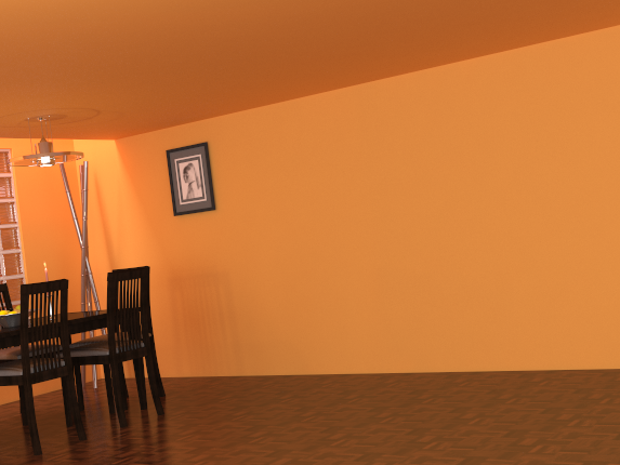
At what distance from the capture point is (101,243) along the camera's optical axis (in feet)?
22.8

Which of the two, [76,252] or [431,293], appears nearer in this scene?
[431,293]

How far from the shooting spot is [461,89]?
5.36m

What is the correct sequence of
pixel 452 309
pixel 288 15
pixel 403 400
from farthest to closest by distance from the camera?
pixel 452 309
pixel 403 400
pixel 288 15

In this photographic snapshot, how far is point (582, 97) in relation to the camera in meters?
5.01

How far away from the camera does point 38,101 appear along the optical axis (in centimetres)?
479

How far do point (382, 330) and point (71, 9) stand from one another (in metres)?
3.14

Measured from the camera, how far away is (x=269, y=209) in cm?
610

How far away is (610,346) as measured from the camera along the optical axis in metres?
5.02

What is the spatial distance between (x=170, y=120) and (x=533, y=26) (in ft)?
8.26

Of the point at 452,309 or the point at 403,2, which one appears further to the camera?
the point at 452,309

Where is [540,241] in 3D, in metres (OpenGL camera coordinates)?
(1.21, -0.05, -5.18)

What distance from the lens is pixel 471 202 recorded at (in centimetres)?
537

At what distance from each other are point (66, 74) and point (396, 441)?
2.13m

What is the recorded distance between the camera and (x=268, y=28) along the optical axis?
3.86 meters

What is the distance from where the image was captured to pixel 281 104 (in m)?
6.00

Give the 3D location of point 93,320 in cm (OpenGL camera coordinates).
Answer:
(-117, -48, -513)

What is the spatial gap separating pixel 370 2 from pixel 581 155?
6.10 feet

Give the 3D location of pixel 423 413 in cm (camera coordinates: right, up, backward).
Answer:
(51, -82, -441)

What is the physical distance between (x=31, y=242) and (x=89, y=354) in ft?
6.14

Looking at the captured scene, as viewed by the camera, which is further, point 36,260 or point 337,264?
point 36,260

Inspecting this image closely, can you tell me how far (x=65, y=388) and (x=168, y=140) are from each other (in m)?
2.08

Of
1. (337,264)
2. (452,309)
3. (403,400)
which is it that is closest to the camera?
(403,400)
